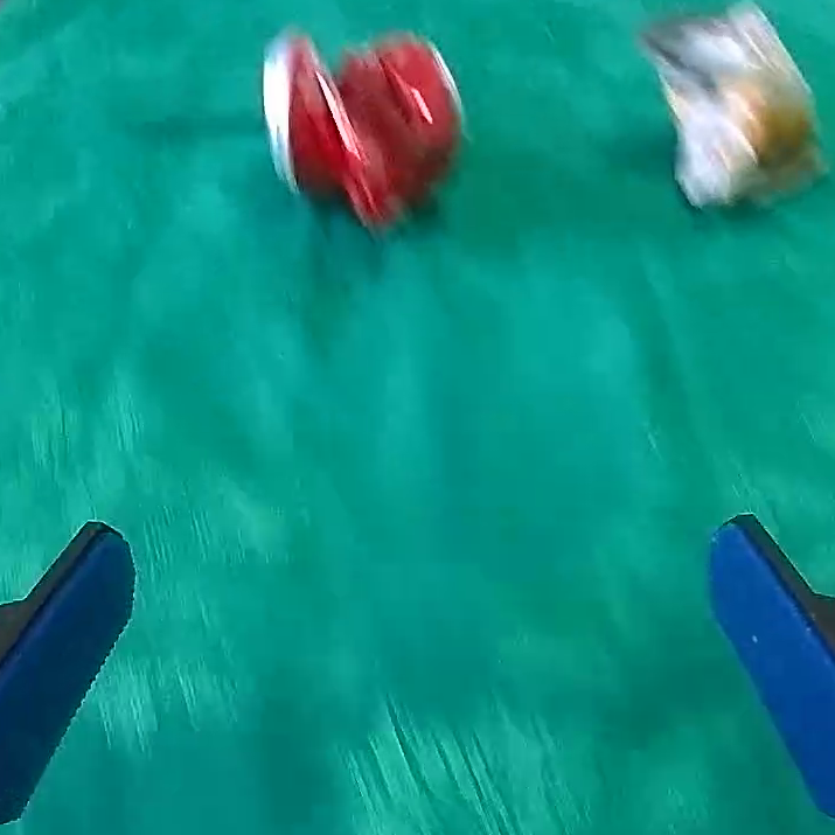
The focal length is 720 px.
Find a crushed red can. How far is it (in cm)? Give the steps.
Location: (363, 124)
Opposite edges: (267, 130), (460, 132)
Apparent size = √((460 − 267)² + (132 − 130)²) = 193 px
Real size ≈ 6.1 cm
Depth = focal length × real size / apparent size = 720 × 6.1 / 193 = 22.8 cm
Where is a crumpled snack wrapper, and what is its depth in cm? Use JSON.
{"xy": [737, 104], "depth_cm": 24.5}
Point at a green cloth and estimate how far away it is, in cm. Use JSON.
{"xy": [425, 489], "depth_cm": 17.2}
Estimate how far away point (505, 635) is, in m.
0.145
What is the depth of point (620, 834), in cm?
11.2
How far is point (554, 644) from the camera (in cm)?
14.3
